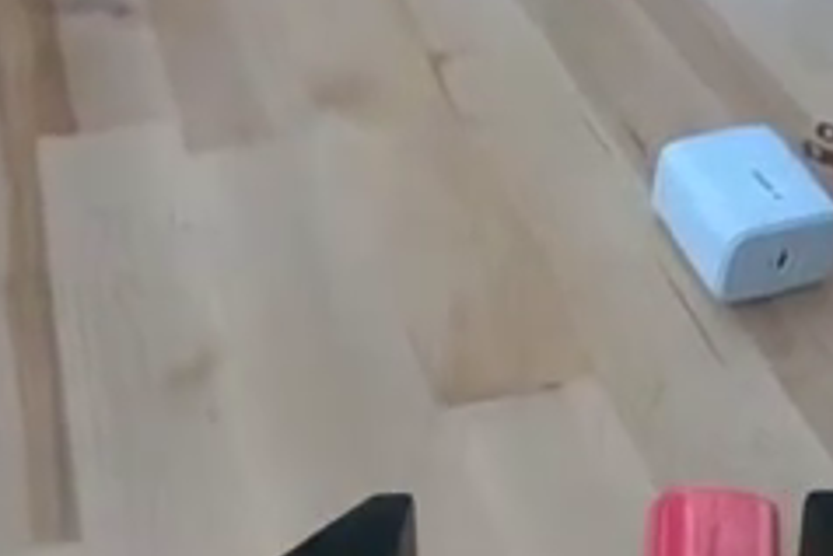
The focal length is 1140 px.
The depth of the white charger at (740, 201) is 31 cm.
The estimated width of the white charger at (740, 201) is 4 cm.
